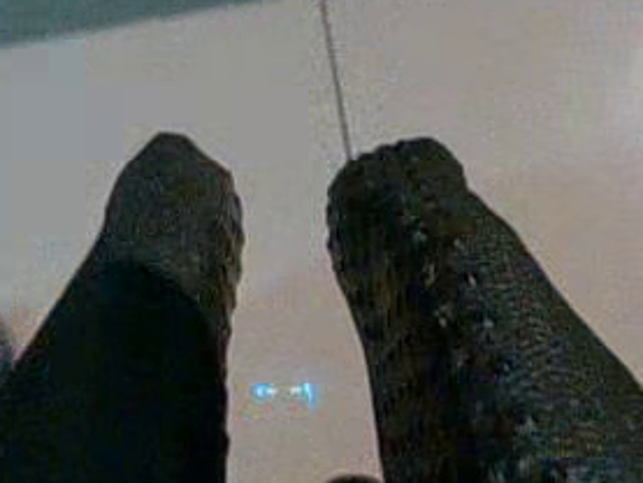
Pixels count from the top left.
The surface at (270, 80) and the surface at (611, 365): which is further from the camera? Tell me briefly. The more distant is the surface at (270, 80).
Which is the more faraway one, the surface at (5, 196) or the surface at (572, 344)? Tell me briefly. Probably the surface at (5, 196).
Camera-to-surface at (486, 94) range (mm)? Tell me briefly. Somewhere near 660 mm.
Please report the distance between the lens and the surface at (365, 112). In mm, please. Tell me briefly. 662 mm from the camera.
What depth does the camera see the surface at (567, 75) at (mm)? Tell me briefly. Estimated at 660 mm.
